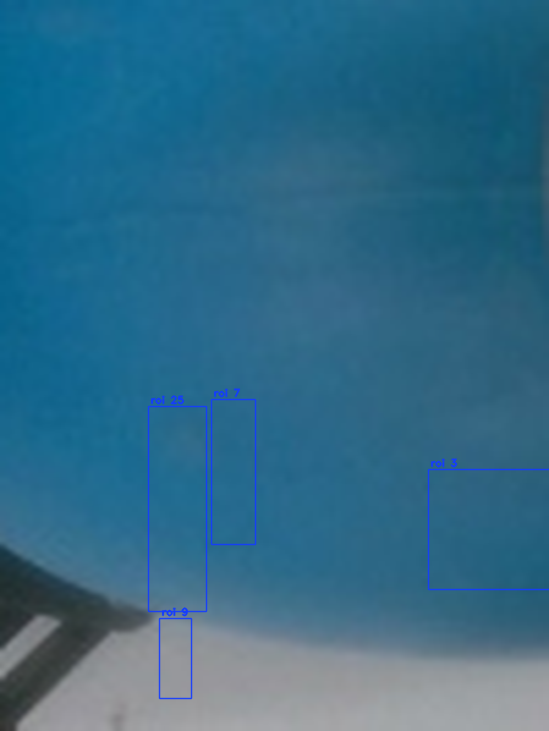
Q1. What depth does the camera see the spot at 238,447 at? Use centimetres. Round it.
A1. 9 cm.

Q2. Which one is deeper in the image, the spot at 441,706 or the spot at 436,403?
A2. The spot at 441,706.

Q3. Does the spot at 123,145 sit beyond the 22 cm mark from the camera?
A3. No.

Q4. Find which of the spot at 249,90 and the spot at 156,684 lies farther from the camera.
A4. The spot at 156,684.

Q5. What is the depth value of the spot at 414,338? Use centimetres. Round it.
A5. 9 cm.

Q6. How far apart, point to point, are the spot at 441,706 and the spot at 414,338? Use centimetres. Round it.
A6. 23 cm.

